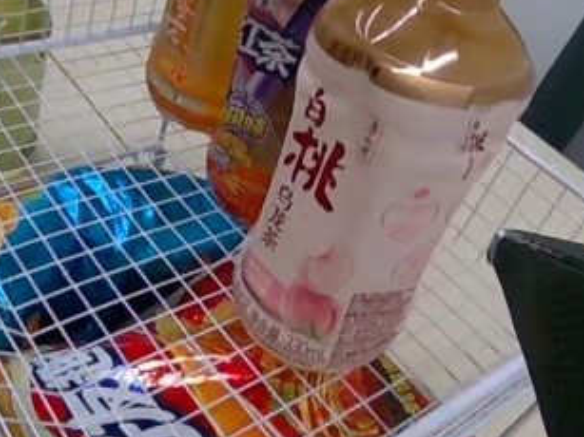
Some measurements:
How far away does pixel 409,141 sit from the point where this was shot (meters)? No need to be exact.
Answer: Around 0.21 meters
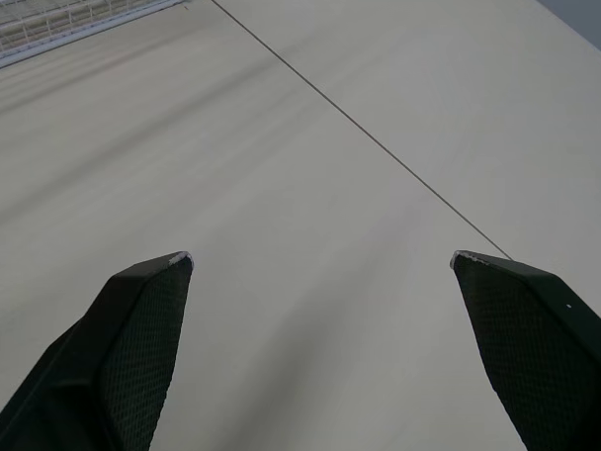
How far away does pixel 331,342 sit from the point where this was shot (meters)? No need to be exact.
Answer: Around 0.18 meters
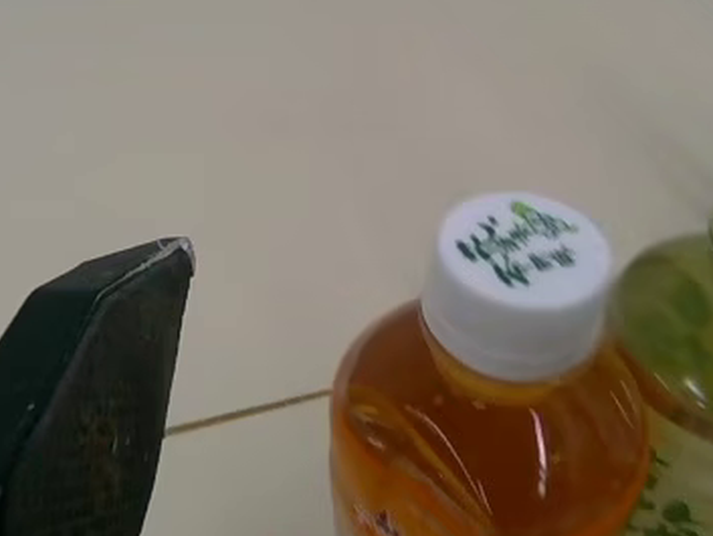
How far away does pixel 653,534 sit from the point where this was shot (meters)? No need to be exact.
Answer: Around 0.18 meters
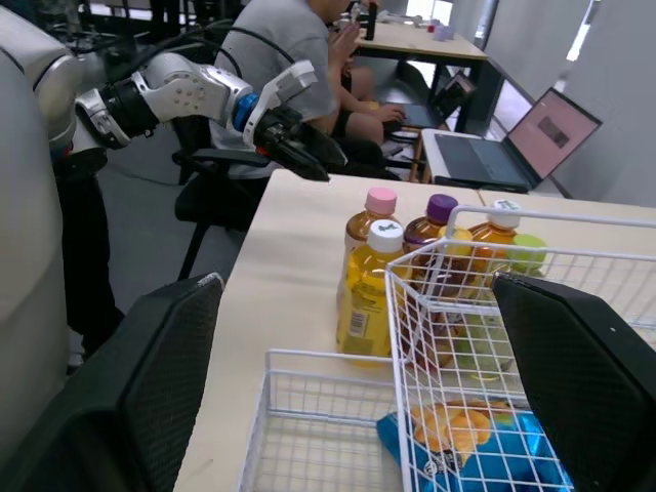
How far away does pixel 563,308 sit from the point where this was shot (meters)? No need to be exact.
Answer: Around 0.08 meters
